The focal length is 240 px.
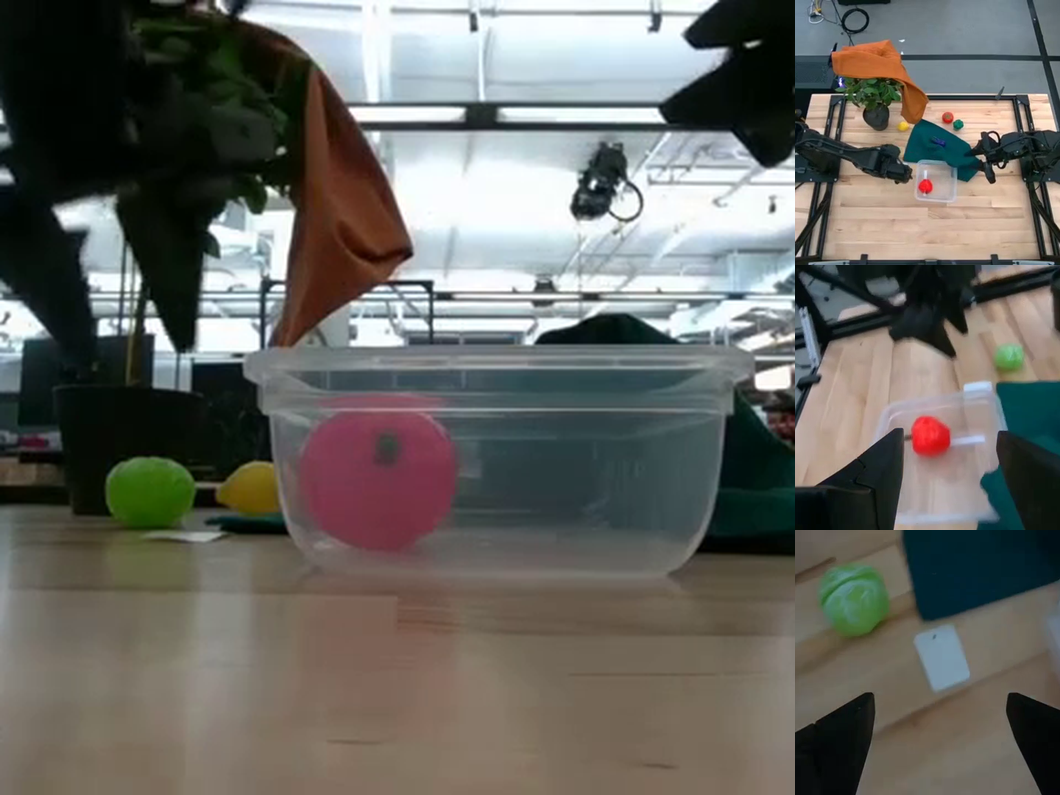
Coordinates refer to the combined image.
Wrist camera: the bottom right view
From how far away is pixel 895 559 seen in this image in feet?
0.651

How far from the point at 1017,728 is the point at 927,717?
106 mm

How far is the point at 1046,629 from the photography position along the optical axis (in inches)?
8.06

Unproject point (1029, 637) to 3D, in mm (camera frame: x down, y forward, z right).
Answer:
(-21, 203, 86)

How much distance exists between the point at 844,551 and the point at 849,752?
0.176 m

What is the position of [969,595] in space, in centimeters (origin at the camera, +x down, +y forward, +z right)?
(-5.5, 19.8, 3.4)

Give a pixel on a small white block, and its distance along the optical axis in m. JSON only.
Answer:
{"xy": [942, 657], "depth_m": 0.197}

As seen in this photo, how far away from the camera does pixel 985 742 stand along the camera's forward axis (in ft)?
0.648

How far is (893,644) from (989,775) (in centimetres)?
13.4

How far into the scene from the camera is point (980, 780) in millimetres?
196

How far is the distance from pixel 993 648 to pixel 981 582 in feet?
0.183

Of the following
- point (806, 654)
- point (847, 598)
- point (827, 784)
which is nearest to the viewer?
point (827, 784)

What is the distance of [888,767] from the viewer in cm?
19.2

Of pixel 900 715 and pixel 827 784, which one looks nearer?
pixel 827 784

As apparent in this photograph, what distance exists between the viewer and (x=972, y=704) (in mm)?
198

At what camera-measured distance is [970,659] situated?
0.199 metres

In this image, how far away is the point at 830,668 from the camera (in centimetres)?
19.2

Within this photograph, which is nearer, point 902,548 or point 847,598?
point 847,598
